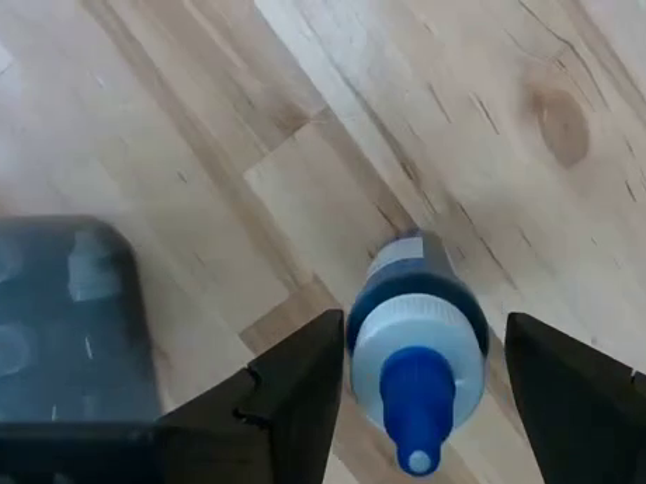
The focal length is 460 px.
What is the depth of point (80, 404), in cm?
17.5
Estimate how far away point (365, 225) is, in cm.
18.0
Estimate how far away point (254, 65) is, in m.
0.17
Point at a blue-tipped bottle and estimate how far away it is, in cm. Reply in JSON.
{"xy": [419, 334], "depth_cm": 8.7}
